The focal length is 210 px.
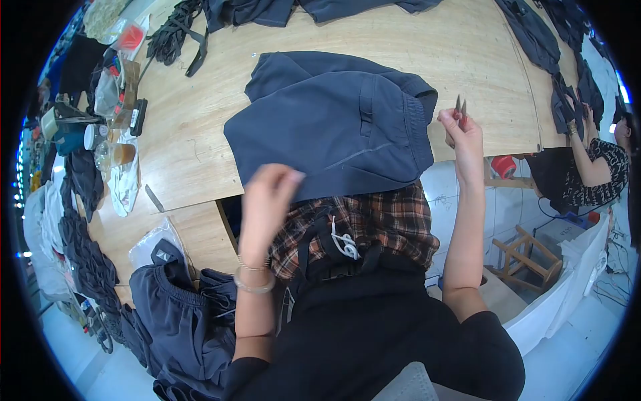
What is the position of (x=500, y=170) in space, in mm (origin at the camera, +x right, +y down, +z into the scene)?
(627, -109, 559)

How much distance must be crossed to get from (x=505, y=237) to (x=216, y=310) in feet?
6.372

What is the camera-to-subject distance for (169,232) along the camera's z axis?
1.492 feet

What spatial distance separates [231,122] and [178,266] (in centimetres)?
45.2

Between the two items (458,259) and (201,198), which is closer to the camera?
(458,259)

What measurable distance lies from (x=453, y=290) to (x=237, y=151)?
503mm

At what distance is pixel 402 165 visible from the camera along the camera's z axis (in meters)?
0.355

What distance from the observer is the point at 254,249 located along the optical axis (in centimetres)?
27.3

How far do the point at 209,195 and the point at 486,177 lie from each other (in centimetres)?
134.4

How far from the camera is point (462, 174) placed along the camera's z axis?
0.899 feet

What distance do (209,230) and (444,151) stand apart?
0.600 metres

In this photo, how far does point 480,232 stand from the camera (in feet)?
0.934

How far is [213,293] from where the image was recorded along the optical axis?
1.416 ft

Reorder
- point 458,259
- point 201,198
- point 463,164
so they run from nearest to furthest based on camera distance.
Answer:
point 463,164 < point 458,259 < point 201,198

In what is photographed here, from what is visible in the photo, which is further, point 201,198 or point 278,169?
point 201,198

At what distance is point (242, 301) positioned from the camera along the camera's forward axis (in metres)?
0.299

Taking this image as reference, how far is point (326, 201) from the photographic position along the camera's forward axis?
16.83 inches

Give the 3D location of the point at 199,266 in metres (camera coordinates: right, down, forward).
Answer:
(-0.392, 0.197, 0.499)

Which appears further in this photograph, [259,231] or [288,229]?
[288,229]

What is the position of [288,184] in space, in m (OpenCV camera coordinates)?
(-0.064, -0.025, 0.309)

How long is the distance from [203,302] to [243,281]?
20.8cm

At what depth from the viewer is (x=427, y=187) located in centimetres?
121.5

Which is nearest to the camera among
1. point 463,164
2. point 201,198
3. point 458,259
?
point 463,164
